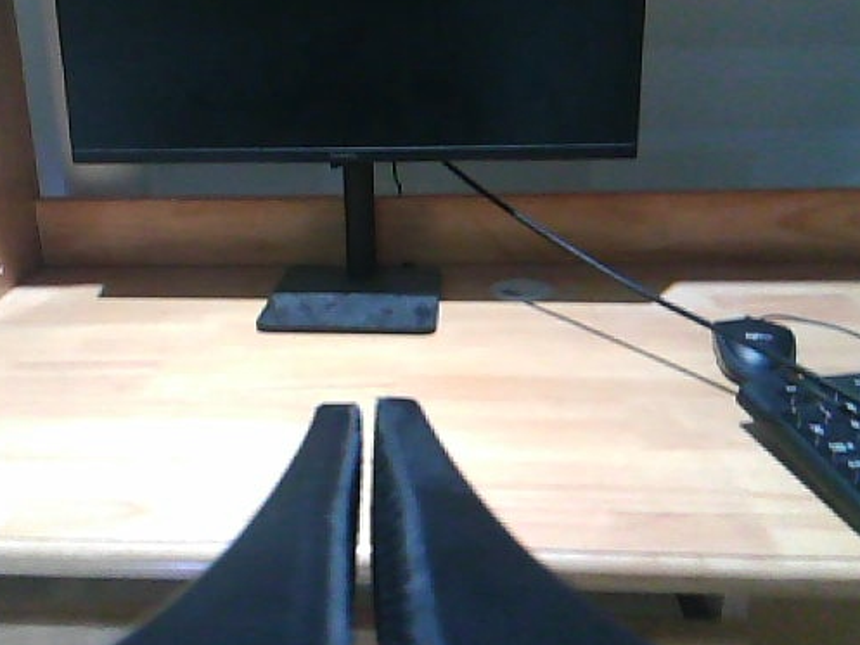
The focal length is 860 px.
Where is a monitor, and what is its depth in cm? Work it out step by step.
Position in the image: (350, 7)
Edges: (66, 97), (639, 97)
Span in the image = 639 - 66 = 573 px
Real span ~ 53.3 cm
Distance from the camera = focal length * real span / span in the image = 860 * 53.3 / 573 = 80.0 cm
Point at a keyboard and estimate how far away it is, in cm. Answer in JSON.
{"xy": [850, 441], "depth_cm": 54.5}
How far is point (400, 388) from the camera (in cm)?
70.1
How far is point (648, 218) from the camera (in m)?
0.960
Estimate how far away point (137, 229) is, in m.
1.006
